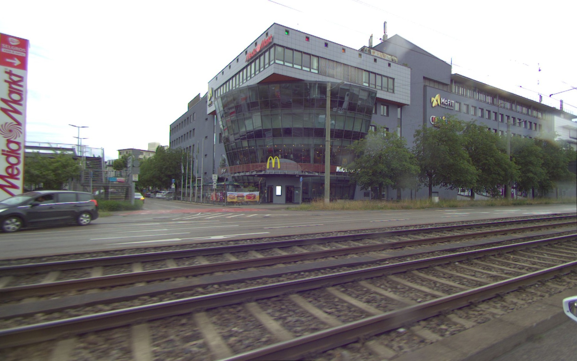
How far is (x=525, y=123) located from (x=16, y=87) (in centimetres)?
8932

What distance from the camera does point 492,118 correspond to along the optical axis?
62880 mm

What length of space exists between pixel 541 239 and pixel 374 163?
21303mm

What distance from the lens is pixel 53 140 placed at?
27607mm

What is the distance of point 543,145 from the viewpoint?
47.7 metres

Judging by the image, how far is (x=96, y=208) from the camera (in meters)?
14.7

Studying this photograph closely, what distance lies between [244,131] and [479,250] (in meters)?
37.9

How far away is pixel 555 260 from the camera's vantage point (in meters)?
6.32

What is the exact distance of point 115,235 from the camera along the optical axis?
9497 mm

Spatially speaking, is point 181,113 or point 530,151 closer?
point 530,151

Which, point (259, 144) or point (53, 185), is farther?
point (259, 144)

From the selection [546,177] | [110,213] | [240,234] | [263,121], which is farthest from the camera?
[546,177]

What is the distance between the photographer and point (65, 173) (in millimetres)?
22868

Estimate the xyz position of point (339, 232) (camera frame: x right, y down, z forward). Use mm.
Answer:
(1541, 1518, 9391)

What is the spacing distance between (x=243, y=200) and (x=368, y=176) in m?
13.8

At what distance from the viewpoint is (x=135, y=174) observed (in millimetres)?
27121

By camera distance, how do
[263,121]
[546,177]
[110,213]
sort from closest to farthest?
[110,213] < [263,121] < [546,177]

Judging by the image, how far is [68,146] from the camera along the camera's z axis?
2814cm

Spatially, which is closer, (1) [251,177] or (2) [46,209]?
(2) [46,209]

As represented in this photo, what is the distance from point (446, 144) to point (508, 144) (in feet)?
56.5

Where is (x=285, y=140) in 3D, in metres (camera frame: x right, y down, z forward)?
(-0.76, -5.57, 40.45)

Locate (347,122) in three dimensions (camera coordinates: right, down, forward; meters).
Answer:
(7.80, -7.99, 40.91)

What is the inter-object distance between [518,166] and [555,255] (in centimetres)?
4215
